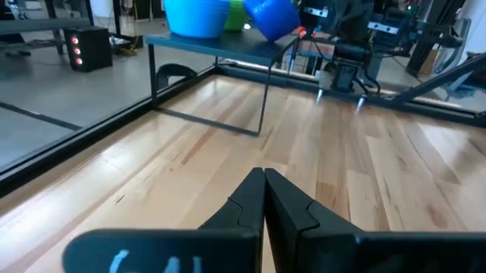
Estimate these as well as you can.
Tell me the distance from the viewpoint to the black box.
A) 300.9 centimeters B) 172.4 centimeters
A
